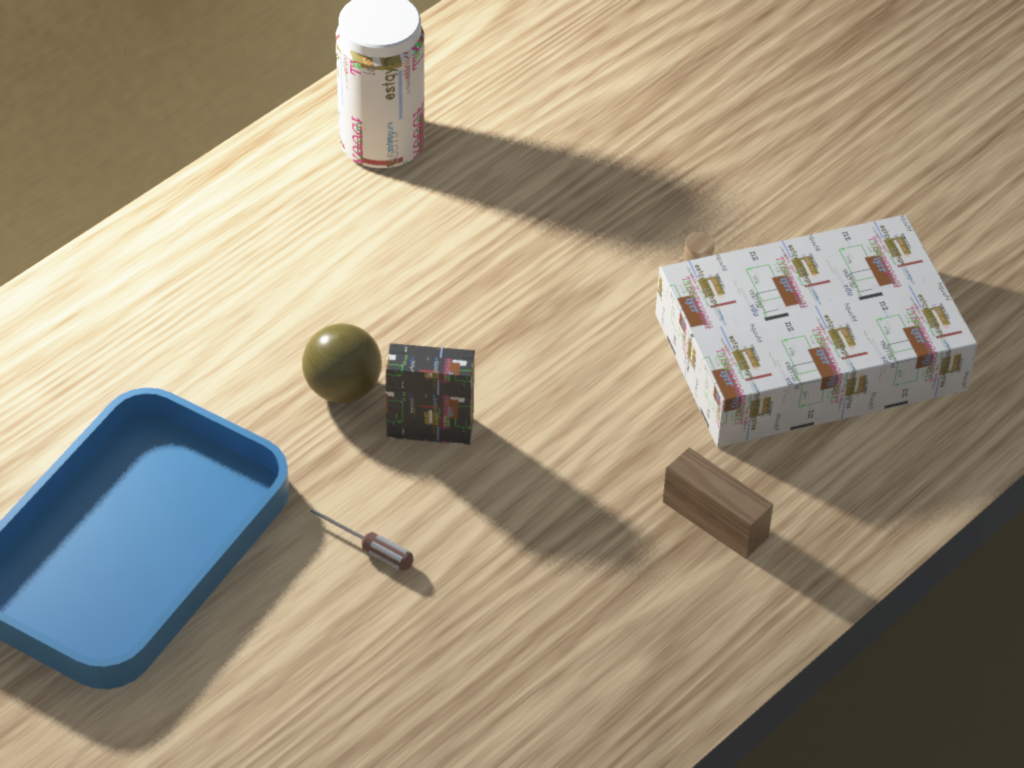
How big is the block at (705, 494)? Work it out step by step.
Real size ≈ 10.0 cm
Opposite edges: (666, 467), (768, 537)
Size in the image = √((768 - 666)² + (537 - 467)²) = 124 px
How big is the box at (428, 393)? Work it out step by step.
Real size ≈ 7.1 cm
Opposite edges: (386, 390), (473, 397)
Size in the image = √((473 - 386)² + (397 - 390)²) = 87 px
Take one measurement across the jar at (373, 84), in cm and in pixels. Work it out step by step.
Real size ≈ 7.6 cm
Opposite edges: (338, 84), (424, 84)
Size in the image = 424 - 338 = 86 px
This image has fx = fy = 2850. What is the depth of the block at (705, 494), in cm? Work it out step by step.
Distance = focal length × real size / size in the image = 2850 × 10.0 / 124 = 229.8 cm
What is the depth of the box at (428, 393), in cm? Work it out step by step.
Distance = focal length × real size / size in the image = 2850 × 7.1 / 87 = 232.6 cm
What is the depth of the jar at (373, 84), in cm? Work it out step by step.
Distance = focal length × real size / size in the image = 2850 × 7.6 / 86 = 251.9 cm
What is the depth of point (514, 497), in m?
2.322
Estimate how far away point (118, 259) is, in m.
2.488
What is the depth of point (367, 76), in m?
2.478
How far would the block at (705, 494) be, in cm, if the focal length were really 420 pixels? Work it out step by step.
Distance = focal length × real size / size in the image = 420 × 10.0 / 124 = 33.9 cm
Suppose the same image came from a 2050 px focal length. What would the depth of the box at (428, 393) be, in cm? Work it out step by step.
Distance = focal length × real size / size in the image = 2050 × 7.1 / 87 = 167.3 cm
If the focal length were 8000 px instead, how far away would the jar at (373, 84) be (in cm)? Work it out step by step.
Distance = focal length × real size / size in the image = 8000 × 7.6 / 86 = 707.0 cm
